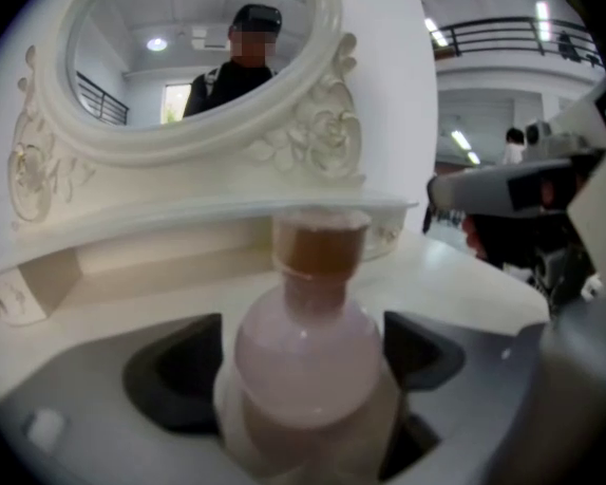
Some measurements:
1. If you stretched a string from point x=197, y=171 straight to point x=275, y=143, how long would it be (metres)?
It comes to 0.116 metres.
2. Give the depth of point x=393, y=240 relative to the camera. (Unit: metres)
Depth: 0.234 metres.
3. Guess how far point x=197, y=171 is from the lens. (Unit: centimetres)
Depth: 17.8 centimetres.
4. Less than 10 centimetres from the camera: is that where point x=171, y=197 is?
No
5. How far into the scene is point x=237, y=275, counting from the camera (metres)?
The depth is 0.184 metres.
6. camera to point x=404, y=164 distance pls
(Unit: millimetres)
I'd estimate 409 millimetres.
